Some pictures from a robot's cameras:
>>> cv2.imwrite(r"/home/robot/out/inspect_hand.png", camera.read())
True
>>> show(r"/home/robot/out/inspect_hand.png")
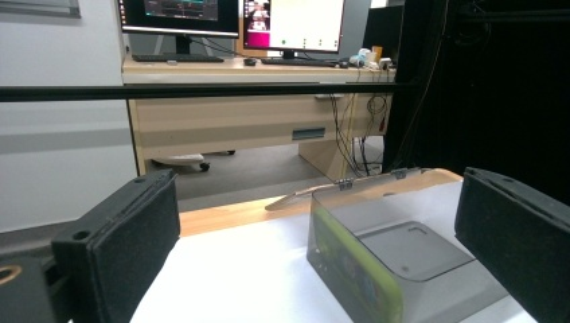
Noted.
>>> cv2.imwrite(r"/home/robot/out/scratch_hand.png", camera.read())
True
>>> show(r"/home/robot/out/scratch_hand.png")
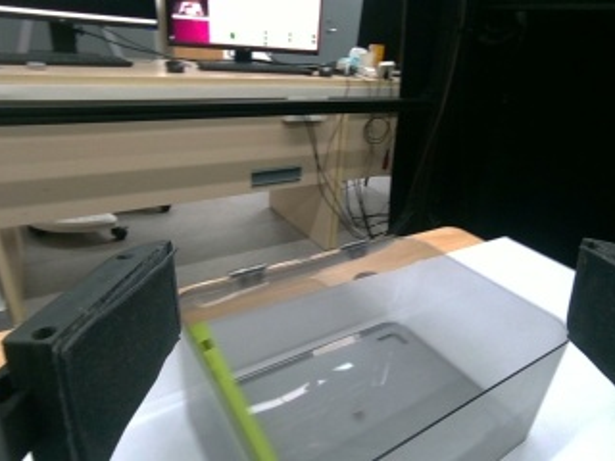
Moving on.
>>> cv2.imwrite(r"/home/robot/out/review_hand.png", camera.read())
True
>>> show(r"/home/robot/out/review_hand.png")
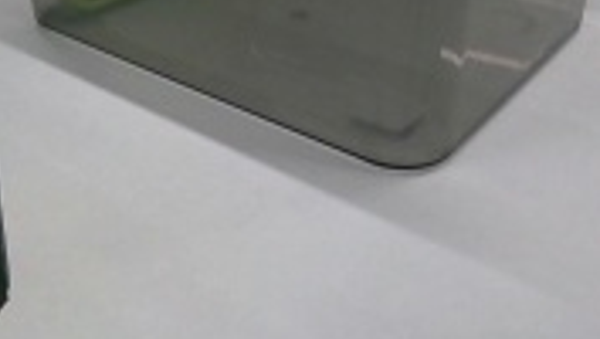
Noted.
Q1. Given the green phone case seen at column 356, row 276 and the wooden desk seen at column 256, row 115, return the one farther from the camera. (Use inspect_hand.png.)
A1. wooden desk

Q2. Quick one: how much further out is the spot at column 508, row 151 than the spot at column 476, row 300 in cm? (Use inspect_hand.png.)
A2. 104.5

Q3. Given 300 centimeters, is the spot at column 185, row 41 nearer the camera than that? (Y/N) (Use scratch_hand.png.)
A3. Y

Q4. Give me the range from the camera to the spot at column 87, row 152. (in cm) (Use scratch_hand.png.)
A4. 125.8

